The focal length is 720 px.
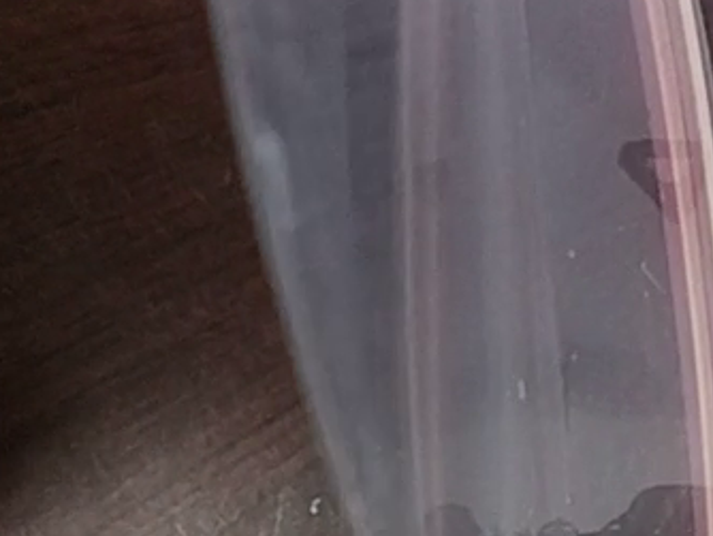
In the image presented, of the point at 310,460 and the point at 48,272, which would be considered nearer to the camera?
the point at 48,272

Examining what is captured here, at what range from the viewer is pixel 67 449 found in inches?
4.62

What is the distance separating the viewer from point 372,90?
16.6cm

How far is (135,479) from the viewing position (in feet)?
0.414

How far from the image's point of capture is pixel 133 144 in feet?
0.417

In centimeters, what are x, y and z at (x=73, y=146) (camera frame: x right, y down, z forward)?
(-5.0, -2.1, 11.9)

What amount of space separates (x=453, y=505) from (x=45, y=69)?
145 mm

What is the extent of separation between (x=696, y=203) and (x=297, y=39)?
20.1cm

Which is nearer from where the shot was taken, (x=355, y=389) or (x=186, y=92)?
(x=186, y=92)

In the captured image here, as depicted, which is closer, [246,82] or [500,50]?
[246,82]

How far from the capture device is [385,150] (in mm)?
170

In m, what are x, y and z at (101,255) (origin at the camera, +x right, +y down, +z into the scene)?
(-0.046, -0.002, 0.123)

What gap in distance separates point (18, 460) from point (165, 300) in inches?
1.57

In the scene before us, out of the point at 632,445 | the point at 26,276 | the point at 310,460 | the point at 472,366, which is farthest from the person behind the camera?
the point at 632,445

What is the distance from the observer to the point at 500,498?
0.200m

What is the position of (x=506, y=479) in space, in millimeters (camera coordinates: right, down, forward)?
(43, 62, 202)

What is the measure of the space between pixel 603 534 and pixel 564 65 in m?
0.168

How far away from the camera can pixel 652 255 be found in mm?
264

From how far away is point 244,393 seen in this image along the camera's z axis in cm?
14.4

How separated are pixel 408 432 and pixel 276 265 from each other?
56 millimetres

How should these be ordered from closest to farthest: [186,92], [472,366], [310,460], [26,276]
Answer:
[26,276] → [186,92] → [310,460] → [472,366]

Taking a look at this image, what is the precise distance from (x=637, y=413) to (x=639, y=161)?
98 millimetres

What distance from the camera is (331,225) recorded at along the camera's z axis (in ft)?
0.521
